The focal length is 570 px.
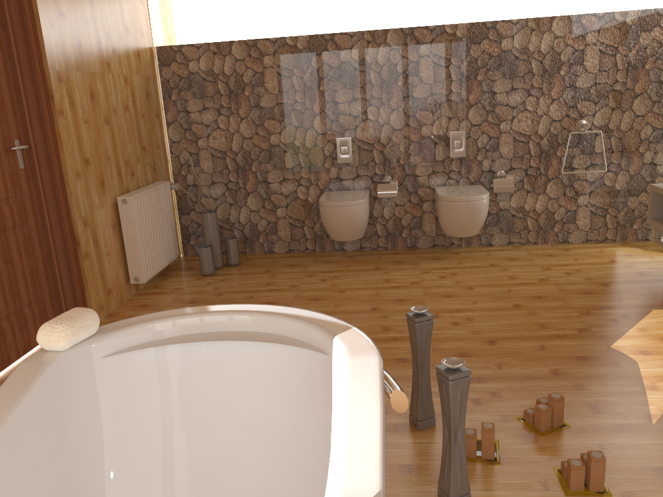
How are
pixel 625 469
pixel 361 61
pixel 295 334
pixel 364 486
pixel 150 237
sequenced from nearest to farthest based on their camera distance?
pixel 364 486 → pixel 295 334 → pixel 625 469 → pixel 150 237 → pixel 361 61

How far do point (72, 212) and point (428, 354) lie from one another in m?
2.28

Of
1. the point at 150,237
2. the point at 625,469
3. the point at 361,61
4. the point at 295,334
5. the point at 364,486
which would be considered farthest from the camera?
the point at 361,61

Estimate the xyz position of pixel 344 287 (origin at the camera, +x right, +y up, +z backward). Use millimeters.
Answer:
(90, -265, -3881)

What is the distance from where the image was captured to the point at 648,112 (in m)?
4.25

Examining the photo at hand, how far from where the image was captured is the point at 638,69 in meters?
4.18

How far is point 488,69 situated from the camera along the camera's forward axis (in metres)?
4.28

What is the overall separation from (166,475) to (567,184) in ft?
12.5

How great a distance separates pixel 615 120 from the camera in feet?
14.1

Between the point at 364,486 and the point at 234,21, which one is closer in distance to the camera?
the point at 364,486

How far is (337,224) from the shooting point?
424 cm

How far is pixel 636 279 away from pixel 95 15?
12.6 ft

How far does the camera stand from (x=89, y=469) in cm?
146

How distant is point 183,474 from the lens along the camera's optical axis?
1.61 metres

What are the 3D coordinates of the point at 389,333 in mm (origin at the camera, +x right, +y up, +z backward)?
(313, -459, -3097)

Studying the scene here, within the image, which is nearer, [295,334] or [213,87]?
[295,334]

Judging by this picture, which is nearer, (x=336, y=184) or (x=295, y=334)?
(x=295, y=334)

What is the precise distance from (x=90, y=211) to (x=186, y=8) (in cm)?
187

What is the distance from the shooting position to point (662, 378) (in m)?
2.46

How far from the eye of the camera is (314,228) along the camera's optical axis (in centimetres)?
474

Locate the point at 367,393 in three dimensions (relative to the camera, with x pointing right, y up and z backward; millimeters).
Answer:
(74, -299, -1185)

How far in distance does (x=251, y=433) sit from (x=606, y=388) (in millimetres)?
1593

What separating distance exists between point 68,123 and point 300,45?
1.86 m
